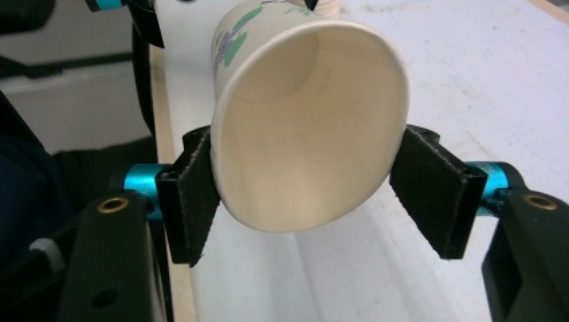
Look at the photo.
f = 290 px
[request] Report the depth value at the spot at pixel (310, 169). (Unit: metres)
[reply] 0.120m
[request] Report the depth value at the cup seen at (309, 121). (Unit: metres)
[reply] 0.132m
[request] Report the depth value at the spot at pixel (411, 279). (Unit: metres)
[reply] 0.193m
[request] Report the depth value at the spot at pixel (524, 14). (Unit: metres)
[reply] 0.392m
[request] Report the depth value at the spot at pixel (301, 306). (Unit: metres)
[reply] 0.185m
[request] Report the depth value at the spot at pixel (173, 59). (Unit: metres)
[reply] 0.336m
